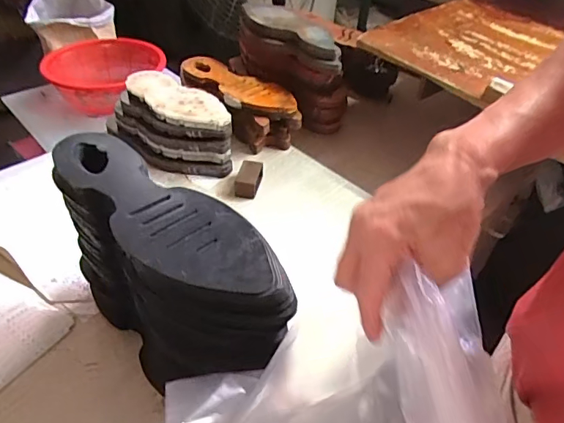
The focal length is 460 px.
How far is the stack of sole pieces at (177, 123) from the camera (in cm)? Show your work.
Edge pixels: (115, 104), (232, 163)
Physical size: about 24.6 cm
Size in the image = sqrt((232 - 115)^2 + (163 - 104)^2) = 131 px
Depth = focal length * physical size / size in the image = 460 * 24.6 / 131 = 86.4 cm
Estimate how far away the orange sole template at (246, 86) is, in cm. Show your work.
Edge pixels: (180, 65), (295, 112)
Physical size: about 24.9 cm
Size in the image = sqrt((295 - 180)^2 + (112 - 65)^2) = 124 px
Depth = focal length * physical size / size in the image = 460 * 24.9 / 124 = 92.4 cm
